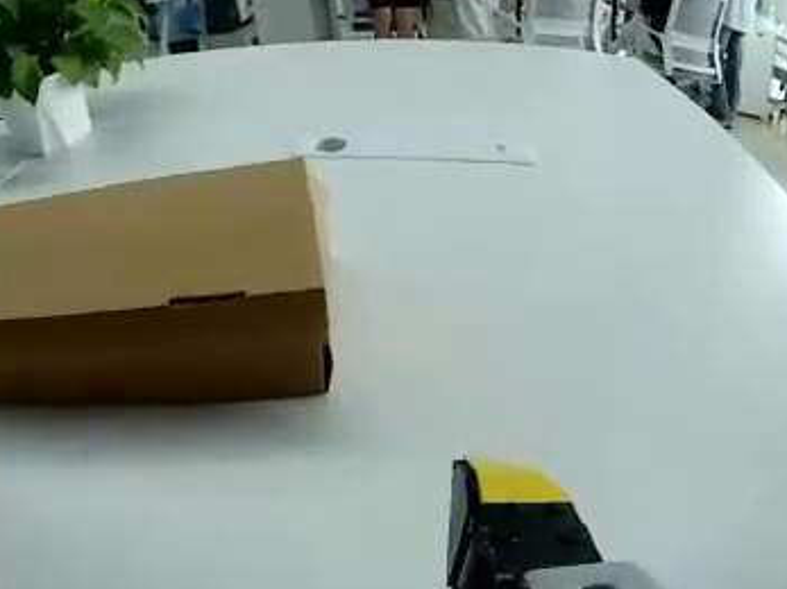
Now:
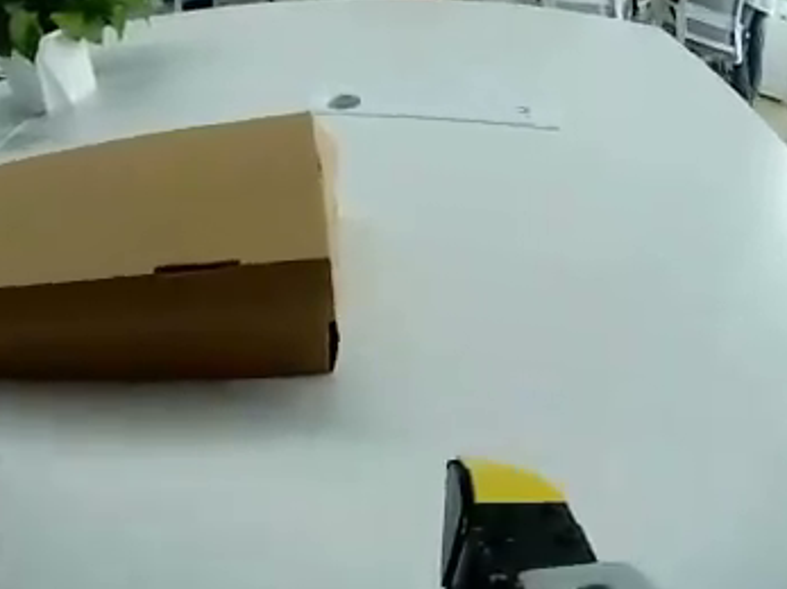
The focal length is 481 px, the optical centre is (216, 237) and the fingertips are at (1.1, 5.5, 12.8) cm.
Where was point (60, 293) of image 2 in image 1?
[75, 324]
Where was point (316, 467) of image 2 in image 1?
[316, 480]
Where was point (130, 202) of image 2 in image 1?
[140, 242]
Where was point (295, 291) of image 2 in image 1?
[290, 320]
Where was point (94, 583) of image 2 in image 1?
out of view
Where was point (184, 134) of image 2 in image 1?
[185, 179]
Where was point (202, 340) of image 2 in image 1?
[207, 366]
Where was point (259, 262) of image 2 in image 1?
[264, 293]
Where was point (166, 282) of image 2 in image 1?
[174, 312]
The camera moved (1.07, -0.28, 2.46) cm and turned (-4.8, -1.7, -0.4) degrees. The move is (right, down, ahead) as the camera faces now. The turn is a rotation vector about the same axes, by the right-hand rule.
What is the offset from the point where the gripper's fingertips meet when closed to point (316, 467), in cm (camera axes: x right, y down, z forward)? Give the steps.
Match in image 1: (316, 480)
Lens distortion: too large to triangulate
Depth by eye ≈ 22.0 cm
Right of the camera ≈ 5.1 cm
Down from the camera ≈ 11.7 cm
From the fingertips = (right, down, depth) − fingertips = (5.1, 11.7, 22.0) − (1.1, 5.5, 12.8) = (4.0, 6.2, 9.2) cm
If I closed now, would that point be between the fingertips? no
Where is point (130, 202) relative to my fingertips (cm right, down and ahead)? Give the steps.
Match in image 1: (140, 242)
Lens distortion: small
Corrected for the turn = (140, 242) rotated by (4.8, 1.7, 0.4) degrees = (154, 201)
Parallax in x = 154 − 130 = 24 px
Pixels from centre = 154 − 216 = -62 px
Depth = (focal length × move right − pixels from centre × move ahead) / parallax = (481 × 1.07 − (-62) × 2.46) / 24 = (514.67 − (-152.52)) / 24 = 667.19 / 24 = 27.8 cm
Right of the camera = (x − centre x) × depth / focal length = (130 − 216) × 27.8 / 481 = -5.0 cm
Down from the camera = (y − centre y) × depth / focal length = (202 − 237) × 27.8 / 481 = -2.0 cm
From the fingertips = (right, down, depth) − fingertips = (-5.0, -2.0, 27.8) − (1.1, 5.5, 12.8) = (-6.1, -7.5, 15.0) cm
If I closed now, would that point be between the fingertips? no
